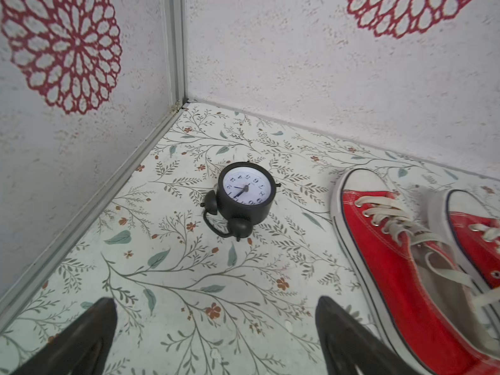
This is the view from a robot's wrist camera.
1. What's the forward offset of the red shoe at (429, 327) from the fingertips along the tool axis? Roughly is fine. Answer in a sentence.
Looking down the gripper's axis, the fingertips are behind the red shoe at (429, 327) by 0.06 meters.
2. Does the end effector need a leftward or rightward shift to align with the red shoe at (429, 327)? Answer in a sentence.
To bring the tool in line with the red shoe at (429, 327), nudge it right.
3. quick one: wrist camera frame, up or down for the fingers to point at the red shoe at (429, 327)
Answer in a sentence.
Going by the hand-eye camera, the hand must shift toward the red shoe at (429, 327) down.
